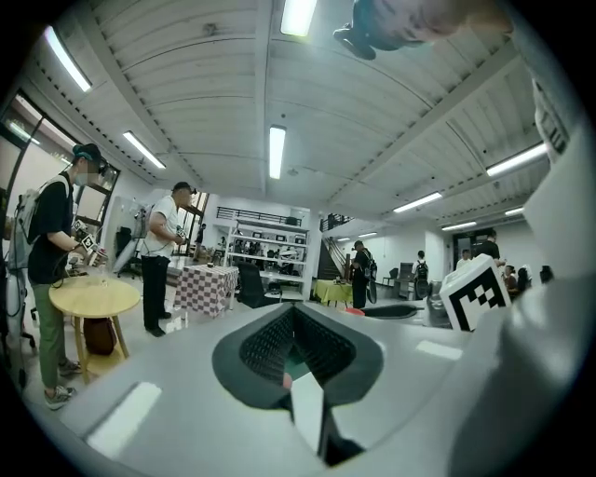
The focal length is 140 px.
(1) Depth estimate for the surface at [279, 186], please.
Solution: 360.5 centimetres
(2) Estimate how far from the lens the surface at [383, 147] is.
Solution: 176.3 centimetres
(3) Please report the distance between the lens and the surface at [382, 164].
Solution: 190.2 centimetres
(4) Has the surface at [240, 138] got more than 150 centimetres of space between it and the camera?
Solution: yes
